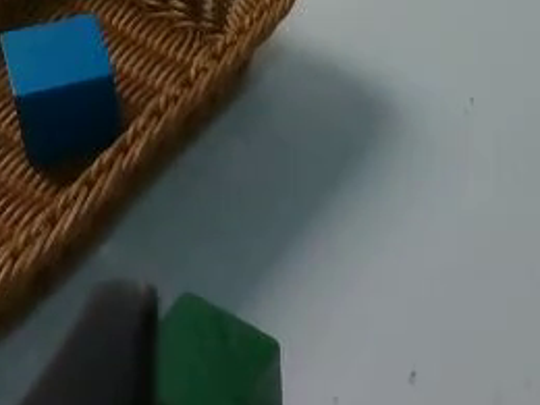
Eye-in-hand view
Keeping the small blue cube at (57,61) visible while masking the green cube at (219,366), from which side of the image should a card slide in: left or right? right
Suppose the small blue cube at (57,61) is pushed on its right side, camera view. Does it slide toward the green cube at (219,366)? no
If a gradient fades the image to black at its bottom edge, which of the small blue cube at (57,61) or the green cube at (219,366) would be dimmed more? the green cube
